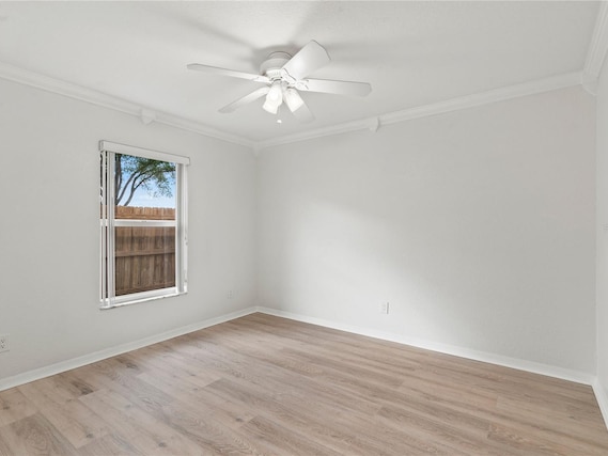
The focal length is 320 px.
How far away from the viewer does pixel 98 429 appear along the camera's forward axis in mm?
1930

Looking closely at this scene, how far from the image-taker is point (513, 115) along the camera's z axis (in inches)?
111

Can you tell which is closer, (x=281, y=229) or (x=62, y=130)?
(x=62, y=130)

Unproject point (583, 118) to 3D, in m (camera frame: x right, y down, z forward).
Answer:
(2.19, -0.86, 2.54)

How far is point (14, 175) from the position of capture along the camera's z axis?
8.09 ft

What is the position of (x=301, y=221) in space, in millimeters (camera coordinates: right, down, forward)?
(-29, -84, 4203)

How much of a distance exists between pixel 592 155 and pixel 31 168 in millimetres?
4426

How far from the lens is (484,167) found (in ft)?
9.70

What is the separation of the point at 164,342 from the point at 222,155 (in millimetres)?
2326

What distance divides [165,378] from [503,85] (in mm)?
3737

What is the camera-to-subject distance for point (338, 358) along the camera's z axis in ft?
9.91

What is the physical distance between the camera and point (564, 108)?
260 cm

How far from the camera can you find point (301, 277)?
4203mm

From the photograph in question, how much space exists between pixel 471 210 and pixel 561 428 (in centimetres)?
174

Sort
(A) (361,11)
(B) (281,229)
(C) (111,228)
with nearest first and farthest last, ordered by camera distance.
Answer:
(A) (361,11) < (C) (111,228) < (B) (281,229)

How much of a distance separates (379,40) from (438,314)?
250 centimetres

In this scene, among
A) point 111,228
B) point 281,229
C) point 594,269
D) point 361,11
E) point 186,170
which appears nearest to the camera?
point 361,11

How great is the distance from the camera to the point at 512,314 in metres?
2.83

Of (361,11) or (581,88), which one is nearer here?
(361,11)

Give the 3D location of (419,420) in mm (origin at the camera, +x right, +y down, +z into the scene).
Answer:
(745, 1242, 2075)

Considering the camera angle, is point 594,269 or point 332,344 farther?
point 332,344

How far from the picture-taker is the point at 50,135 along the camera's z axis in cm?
266

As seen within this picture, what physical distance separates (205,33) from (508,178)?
2679 millimetres
